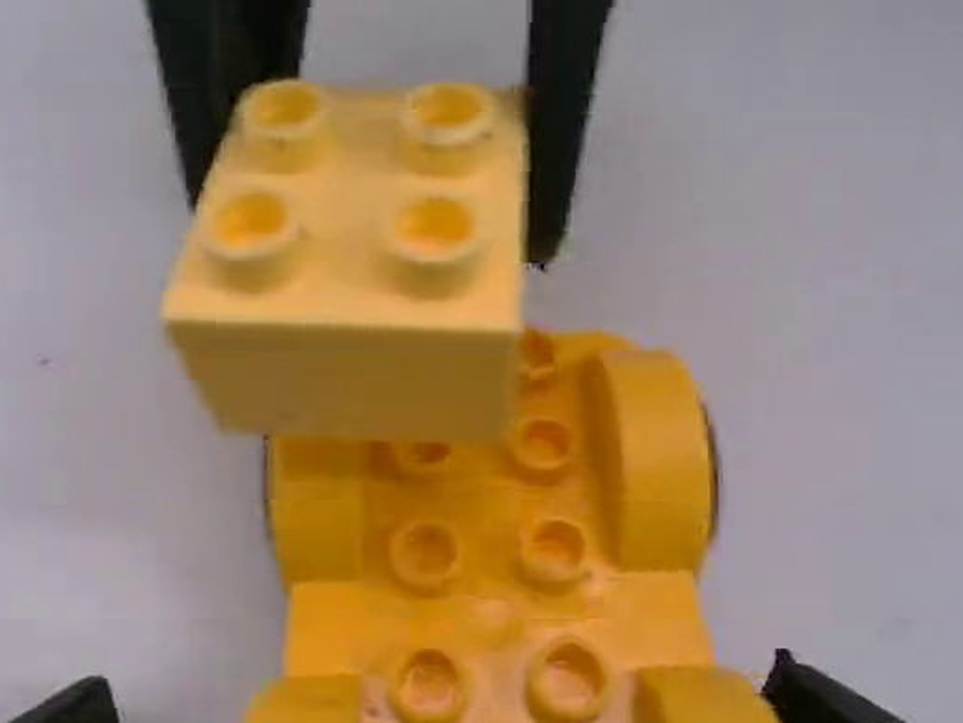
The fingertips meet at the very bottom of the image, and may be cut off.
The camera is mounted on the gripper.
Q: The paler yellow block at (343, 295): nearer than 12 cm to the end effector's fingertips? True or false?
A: true
